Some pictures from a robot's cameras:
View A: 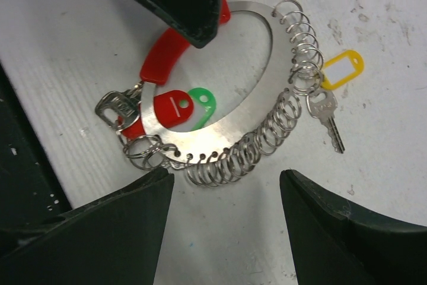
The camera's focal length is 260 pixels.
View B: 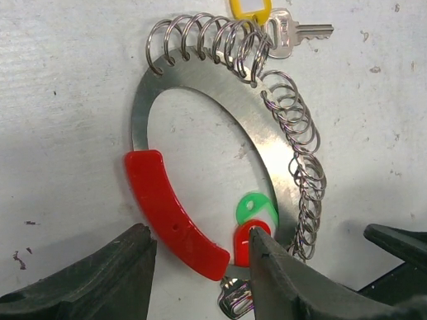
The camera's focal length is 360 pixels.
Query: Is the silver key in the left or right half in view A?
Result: Right.
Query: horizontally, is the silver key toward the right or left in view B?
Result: Right.
